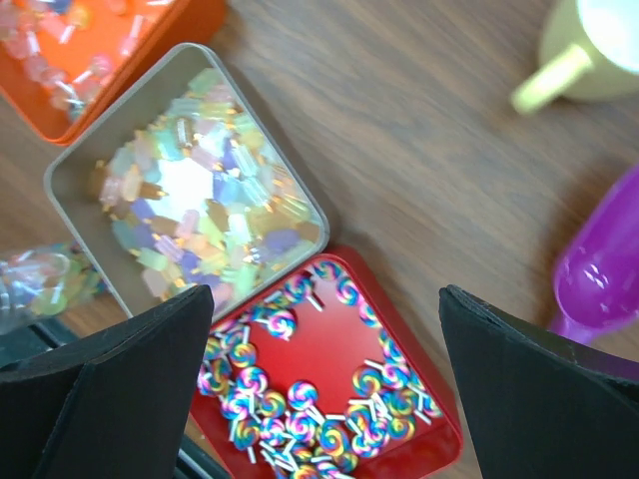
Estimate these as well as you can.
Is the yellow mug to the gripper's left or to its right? Right
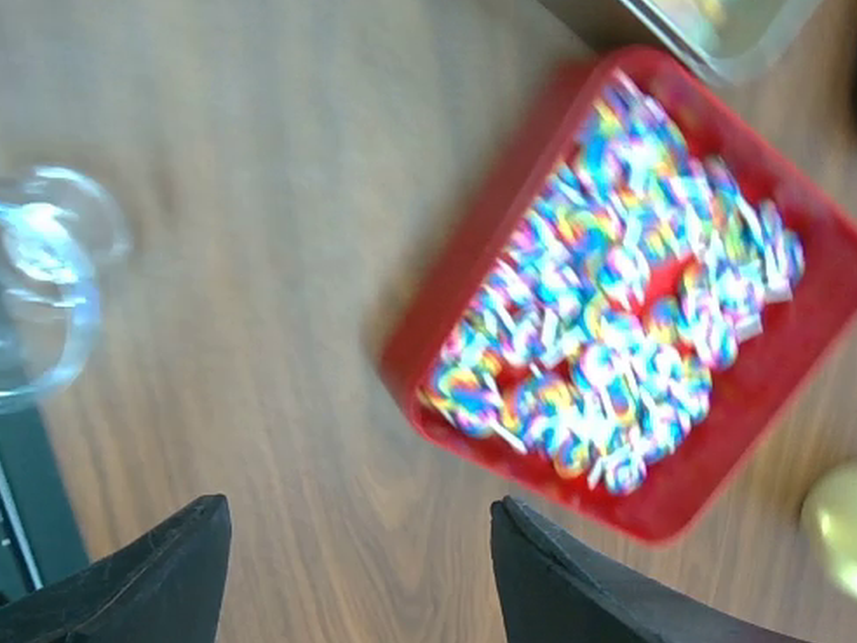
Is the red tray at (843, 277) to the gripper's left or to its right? Right
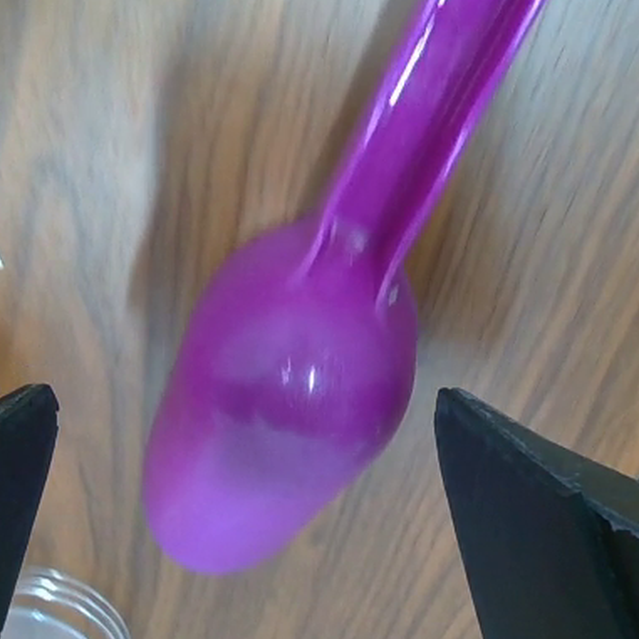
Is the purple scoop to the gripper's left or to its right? Right
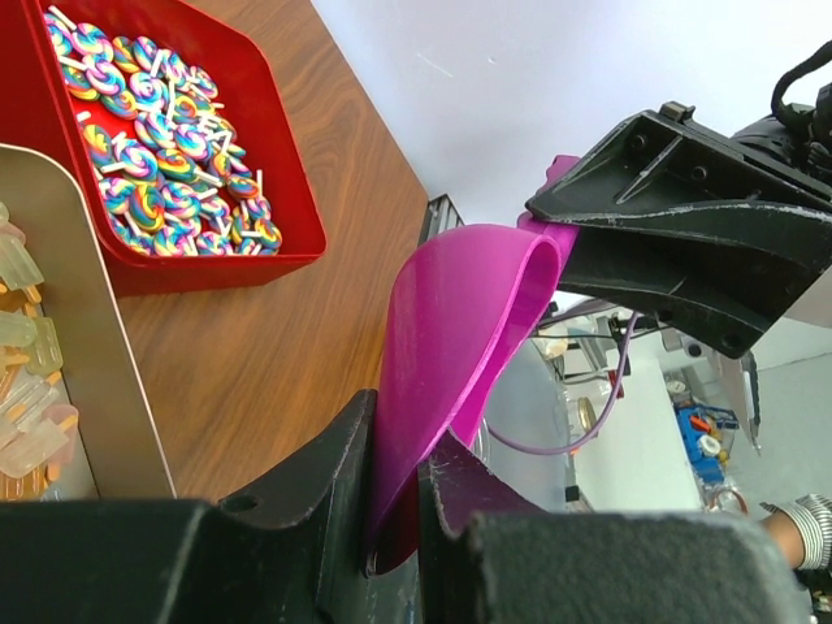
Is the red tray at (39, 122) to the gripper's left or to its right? Left
